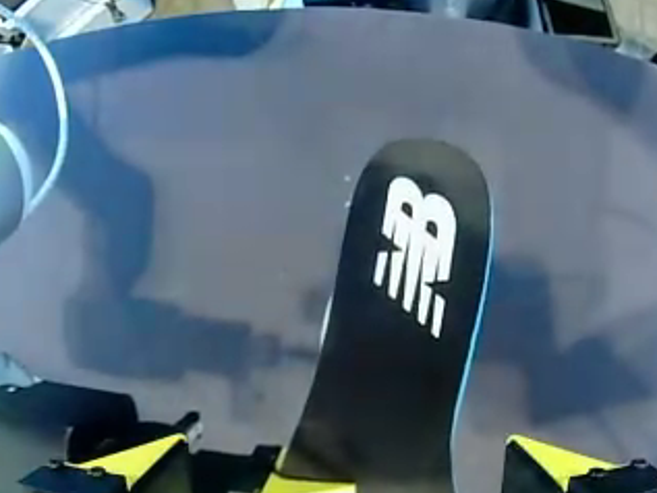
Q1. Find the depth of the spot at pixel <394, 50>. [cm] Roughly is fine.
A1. 44 cm

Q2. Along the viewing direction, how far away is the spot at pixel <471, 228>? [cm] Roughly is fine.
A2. 16 cm

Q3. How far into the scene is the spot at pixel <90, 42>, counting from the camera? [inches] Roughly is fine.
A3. 21 in

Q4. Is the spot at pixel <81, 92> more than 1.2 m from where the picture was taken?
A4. No

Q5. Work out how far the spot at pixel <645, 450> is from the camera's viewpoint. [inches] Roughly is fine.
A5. 14 in

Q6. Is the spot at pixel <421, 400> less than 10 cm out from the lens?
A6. No

